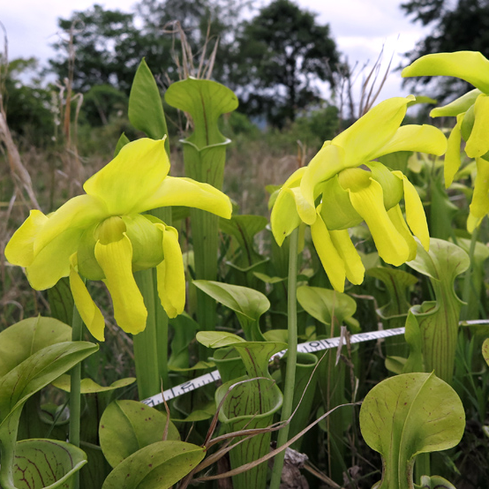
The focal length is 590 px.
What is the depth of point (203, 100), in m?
0.349
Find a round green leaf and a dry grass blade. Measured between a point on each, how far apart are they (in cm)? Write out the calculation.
Round green leaf: pixel (410, 422), depth ≈ 24.2 cm
Dry grass blade: pixel (272, 452), depth ≈ 24.5 cm
Offset in the image plane ≈ 5.9 cm
Depth offset = 24.5 - 24.2 = 0.3 cm
Total distance = √(offset in the image plane² + depth offset²) = √(5.9² + 0.3²) = 5.9 cm
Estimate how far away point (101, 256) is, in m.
0.229
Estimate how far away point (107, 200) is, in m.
0.228
